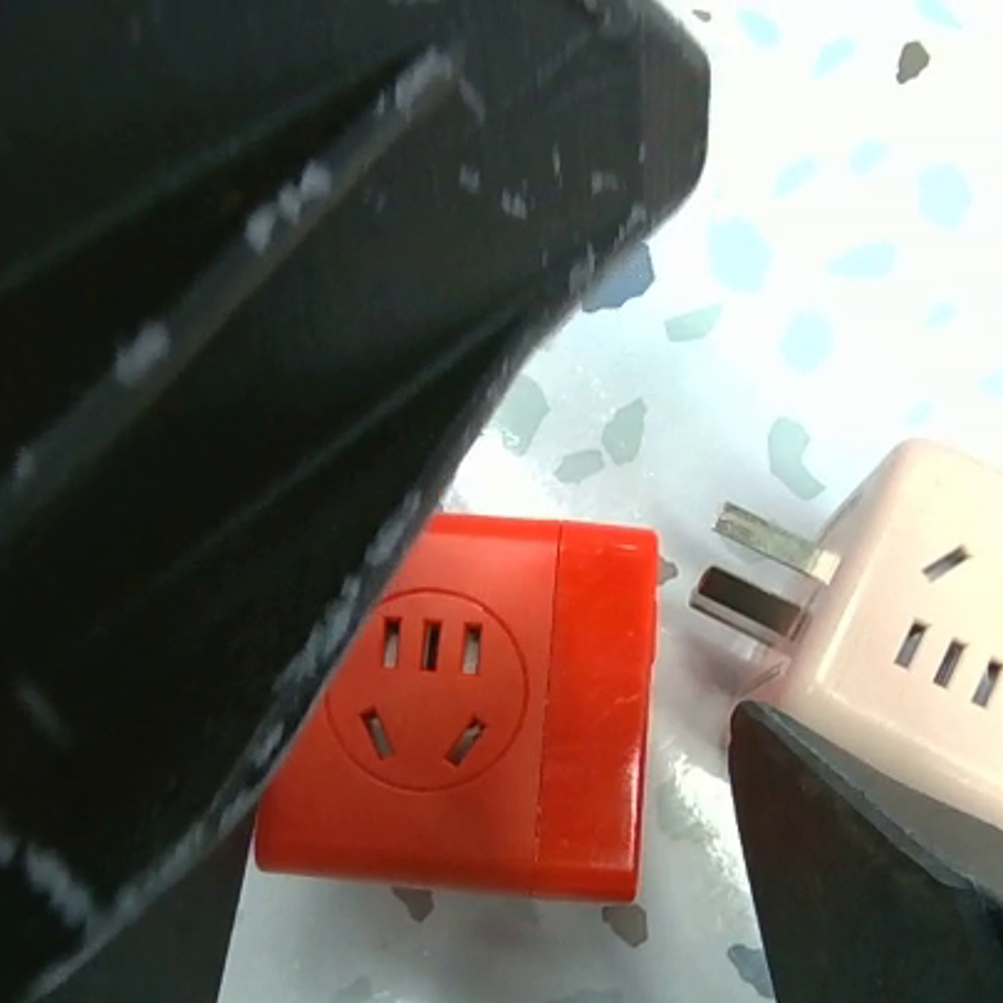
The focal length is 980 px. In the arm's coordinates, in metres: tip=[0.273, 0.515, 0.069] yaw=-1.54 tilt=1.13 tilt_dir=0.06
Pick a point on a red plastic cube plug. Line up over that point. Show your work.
Red plastic cube plug: pixel (469, 754)
Spot straight below the gripper: (493, 726)
Offset right in the image ≈ -0.003 m
Offset up in the image ≈ -0.004 m
Image right, in the arm's axes = (cos(yaw), sin(yaw)) = (cos(-1.54), sin(-1.54)) = (0.031, -1.000)
Image up, in the arm's axes = (-sin(yaw), cos(yaw)) = (1.000, 0.031)
Move = offset right × image right + offset up × image up = -0.003 × (0.031, -1.000) + (-0.004) × (1.000, 0.031) = (-0.004, 0.003) m
Target = tip + move = (0.273, 0.515) + (-0.004, 0.003) = (0.269, 0.518) m
Distance to move = √((-0.004)² + 0.003²) = 0.005 m
Lined up to begin with (within 0.02 m)? 0.005 < 0.02, so yes
